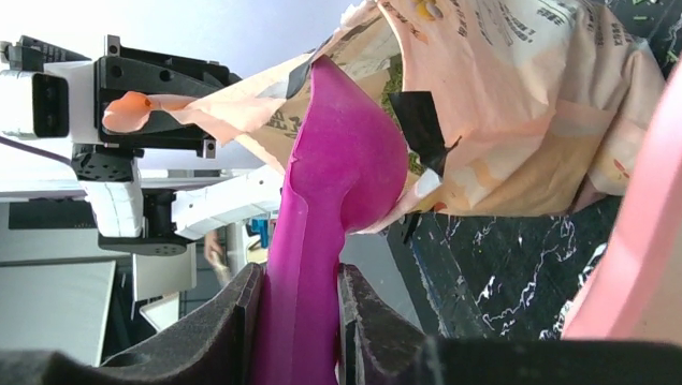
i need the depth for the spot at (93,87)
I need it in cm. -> The spot at (93,87) is at a depth of 33.2 centimeters.
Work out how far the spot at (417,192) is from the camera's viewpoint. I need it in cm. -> Looking through the camera, the spot at (417,192) is about 19.6 centimeters away.
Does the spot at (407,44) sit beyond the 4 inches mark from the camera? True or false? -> true
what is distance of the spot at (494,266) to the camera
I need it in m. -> The distance from the camera to the spot at (494,266) is 0.425 meters.
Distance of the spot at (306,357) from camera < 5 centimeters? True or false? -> false
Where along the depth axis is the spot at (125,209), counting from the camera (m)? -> In camera coordinates, the spot at (125,209) has a depth of 0.578 meters.
